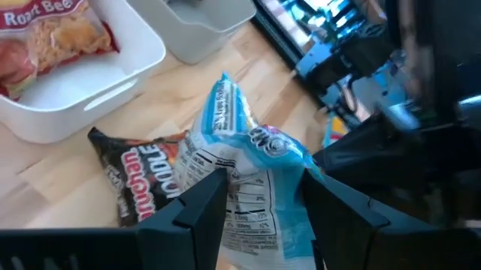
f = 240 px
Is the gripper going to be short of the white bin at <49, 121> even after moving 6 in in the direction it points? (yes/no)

No

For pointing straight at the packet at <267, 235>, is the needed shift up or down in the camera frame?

Down

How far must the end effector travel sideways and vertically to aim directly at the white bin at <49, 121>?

6.1 in left; 0.2 in up

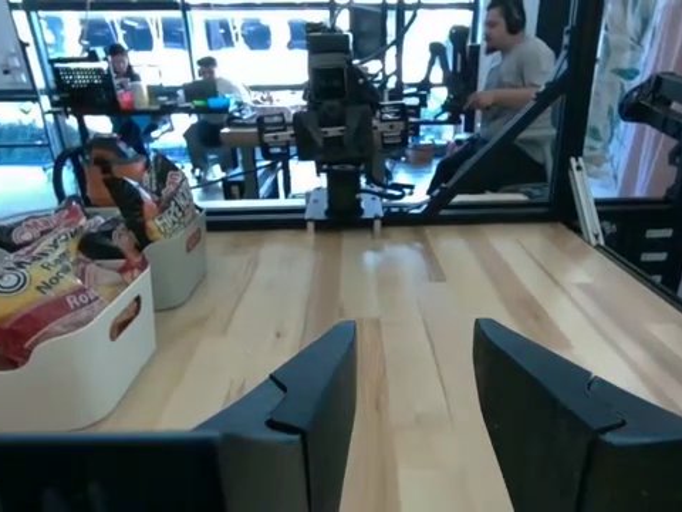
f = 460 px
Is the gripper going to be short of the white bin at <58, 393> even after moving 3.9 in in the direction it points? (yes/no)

Yes

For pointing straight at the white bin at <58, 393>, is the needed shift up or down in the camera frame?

Down

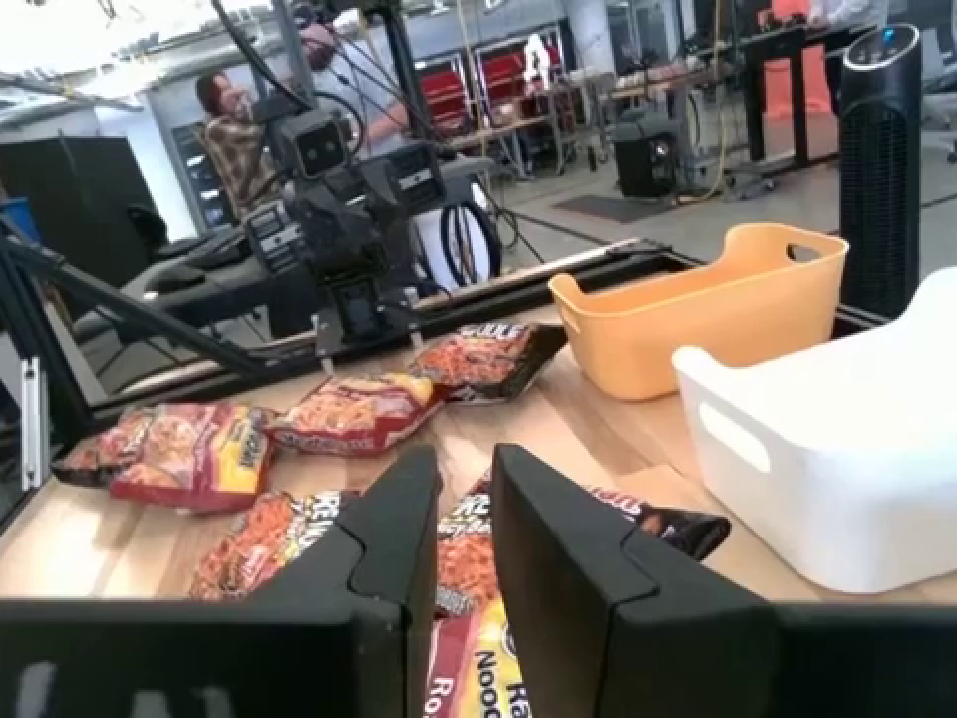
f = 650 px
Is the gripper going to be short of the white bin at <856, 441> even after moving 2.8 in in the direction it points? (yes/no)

Yes

